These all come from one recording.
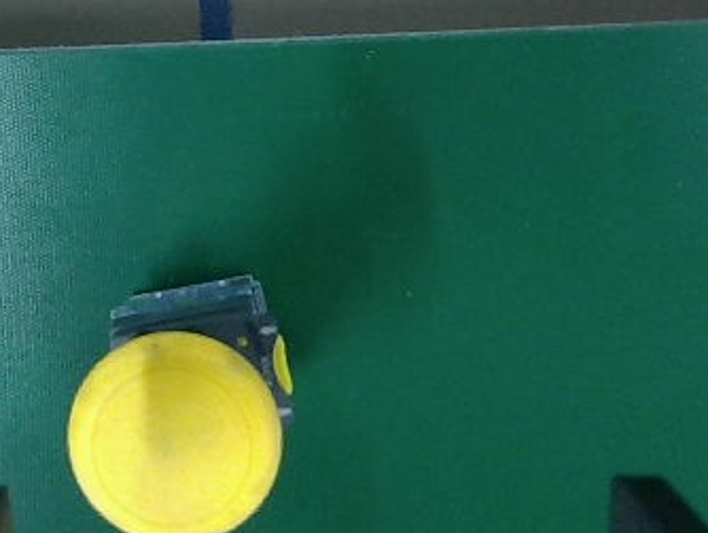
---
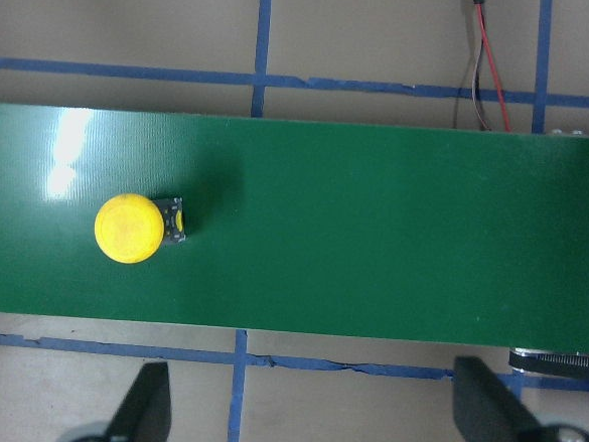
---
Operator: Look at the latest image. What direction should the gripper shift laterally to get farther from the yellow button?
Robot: Right.
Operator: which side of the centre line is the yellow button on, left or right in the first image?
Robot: Left.
